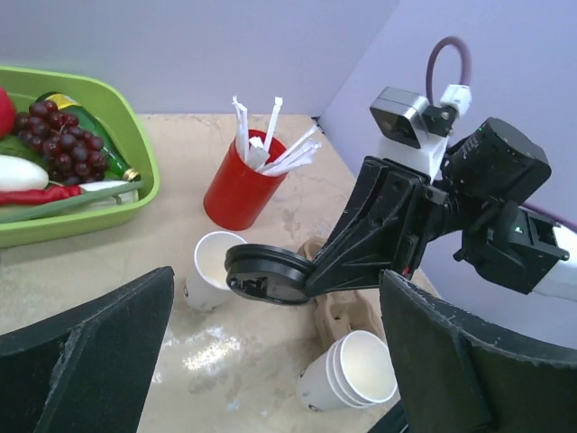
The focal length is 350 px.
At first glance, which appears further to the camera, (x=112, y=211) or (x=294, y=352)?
(x=294, y=352)

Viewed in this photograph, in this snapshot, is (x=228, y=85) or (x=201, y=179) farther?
(x=228, y=85)

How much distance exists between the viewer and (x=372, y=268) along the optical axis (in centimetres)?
29.9

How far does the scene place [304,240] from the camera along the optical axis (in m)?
0.719

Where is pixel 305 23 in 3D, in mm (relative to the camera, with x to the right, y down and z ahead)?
(23, -415, 737)

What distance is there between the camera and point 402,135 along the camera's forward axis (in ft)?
0.918

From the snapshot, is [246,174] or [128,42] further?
[128,42]

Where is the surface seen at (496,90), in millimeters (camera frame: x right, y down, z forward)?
(415, -265, 715)

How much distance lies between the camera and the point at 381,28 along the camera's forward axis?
871 mm

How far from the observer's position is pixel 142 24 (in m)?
0.567

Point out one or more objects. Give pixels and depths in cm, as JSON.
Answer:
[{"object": "lid", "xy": [265, 275], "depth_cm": 28.2}]

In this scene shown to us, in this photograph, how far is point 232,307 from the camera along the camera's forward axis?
1.827 ft

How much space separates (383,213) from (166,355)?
1.183 ft

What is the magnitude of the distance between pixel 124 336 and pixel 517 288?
0.368 metres

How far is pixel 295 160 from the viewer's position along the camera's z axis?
0.558 meters

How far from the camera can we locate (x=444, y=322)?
90mm

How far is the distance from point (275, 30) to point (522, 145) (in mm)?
580

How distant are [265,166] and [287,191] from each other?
0.255m
